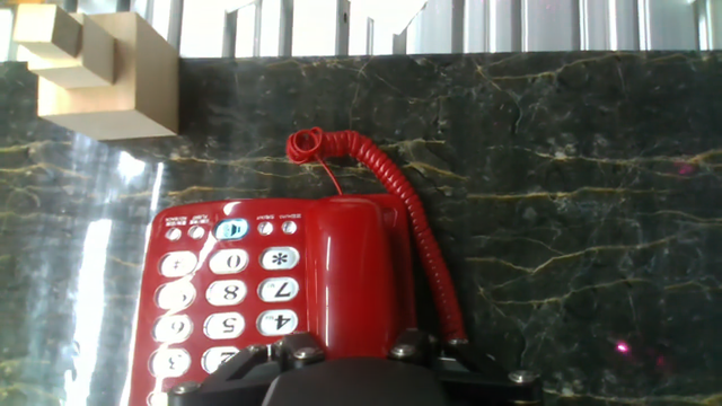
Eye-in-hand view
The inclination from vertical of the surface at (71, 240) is 90 degrees.
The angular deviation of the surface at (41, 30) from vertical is 82 degrees.
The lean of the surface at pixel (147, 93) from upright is 0 degrees.
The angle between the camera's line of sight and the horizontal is 82 degrees.
